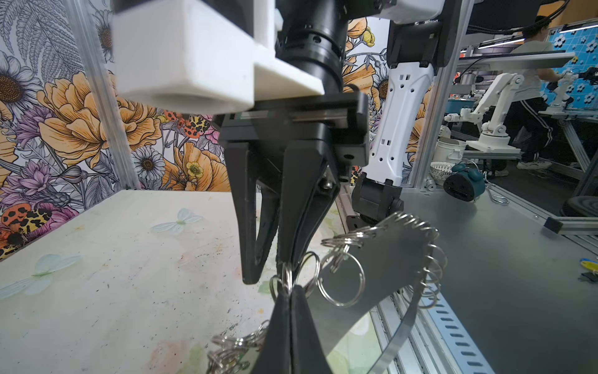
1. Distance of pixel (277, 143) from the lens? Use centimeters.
About 12.0 cm
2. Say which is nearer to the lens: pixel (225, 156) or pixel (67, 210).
Pixel (225, 156)
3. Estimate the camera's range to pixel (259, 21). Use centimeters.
About 7.0 cm
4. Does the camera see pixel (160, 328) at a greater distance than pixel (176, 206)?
No
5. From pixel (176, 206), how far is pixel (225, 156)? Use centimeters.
About 56.3 cm
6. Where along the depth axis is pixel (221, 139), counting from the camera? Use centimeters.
About 13.0 cm
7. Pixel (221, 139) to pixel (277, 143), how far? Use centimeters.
About 3.7 cm
